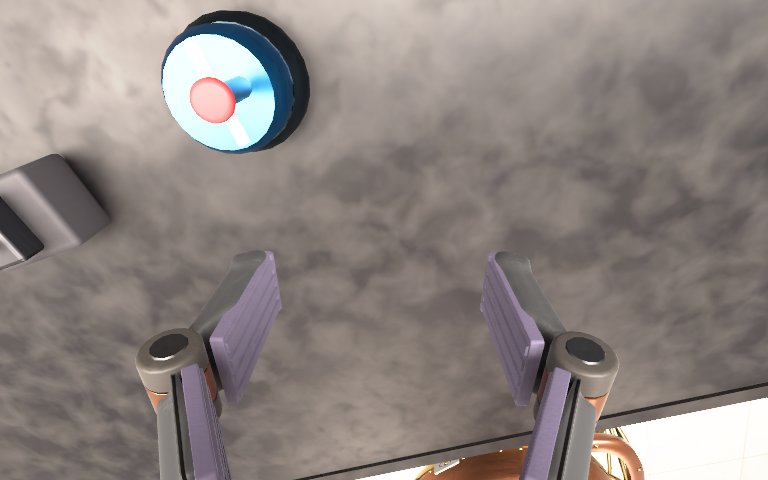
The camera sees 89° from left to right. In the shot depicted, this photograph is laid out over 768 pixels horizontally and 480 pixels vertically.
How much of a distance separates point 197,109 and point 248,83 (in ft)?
0.17

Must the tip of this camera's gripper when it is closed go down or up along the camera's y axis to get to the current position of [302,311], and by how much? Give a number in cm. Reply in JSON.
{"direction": "down", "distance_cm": 6.2}

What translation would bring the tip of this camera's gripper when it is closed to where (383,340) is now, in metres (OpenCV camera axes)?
(0.001, 0.099, 0.325)

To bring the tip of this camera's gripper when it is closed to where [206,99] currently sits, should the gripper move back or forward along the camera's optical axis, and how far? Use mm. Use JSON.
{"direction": "forward", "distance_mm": 76}

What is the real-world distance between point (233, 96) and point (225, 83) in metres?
0.02

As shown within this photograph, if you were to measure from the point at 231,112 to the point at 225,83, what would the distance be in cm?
2.5

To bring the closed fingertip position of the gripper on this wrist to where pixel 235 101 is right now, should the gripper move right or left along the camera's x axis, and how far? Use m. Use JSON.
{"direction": "left", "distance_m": 0.086}

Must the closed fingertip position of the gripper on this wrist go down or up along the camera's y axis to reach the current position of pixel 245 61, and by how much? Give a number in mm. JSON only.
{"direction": "up", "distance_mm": 136}

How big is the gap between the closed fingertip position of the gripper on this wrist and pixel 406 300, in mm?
301

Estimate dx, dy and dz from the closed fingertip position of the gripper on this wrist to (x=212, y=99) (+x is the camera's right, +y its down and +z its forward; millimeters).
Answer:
(-90, -93, 76)

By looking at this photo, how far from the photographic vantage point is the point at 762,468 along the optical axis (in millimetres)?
2075

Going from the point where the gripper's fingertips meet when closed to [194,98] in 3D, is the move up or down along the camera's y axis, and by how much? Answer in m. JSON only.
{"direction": "up", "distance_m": 0.094}

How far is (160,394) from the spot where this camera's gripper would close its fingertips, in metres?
0.07

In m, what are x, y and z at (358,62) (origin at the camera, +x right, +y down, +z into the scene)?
(-0.020, -0.142, 0.315)

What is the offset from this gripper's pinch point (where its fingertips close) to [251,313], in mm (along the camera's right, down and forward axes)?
(-38, 4, -17)

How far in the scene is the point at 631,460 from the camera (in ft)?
2.20

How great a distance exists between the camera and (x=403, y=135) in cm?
34.3

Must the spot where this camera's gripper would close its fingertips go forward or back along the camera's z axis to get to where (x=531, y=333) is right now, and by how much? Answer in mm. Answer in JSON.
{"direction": "back", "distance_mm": 35}

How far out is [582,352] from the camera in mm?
93

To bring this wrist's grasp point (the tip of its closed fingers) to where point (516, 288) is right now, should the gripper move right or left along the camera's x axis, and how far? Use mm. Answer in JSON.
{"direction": "right", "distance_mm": 40}
